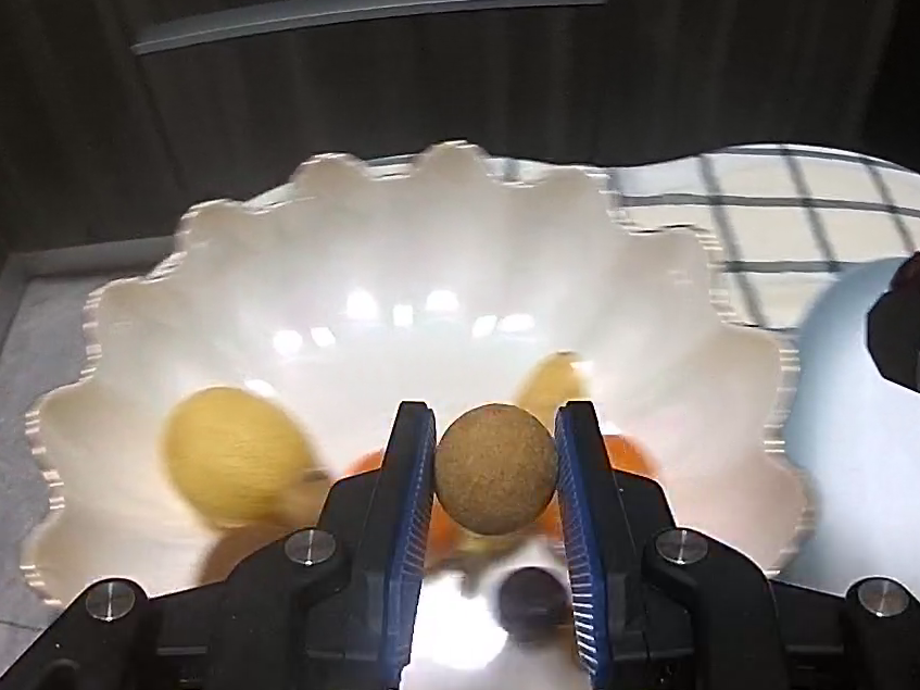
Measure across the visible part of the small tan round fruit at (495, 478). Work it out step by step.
Actual span ≈ 2.4 cm
Edges: (495, 404), (495, 535)
Apparent span = 535 − 404 = 131 px
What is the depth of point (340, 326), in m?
0.320
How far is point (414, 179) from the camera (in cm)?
32.3
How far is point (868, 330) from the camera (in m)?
0.124
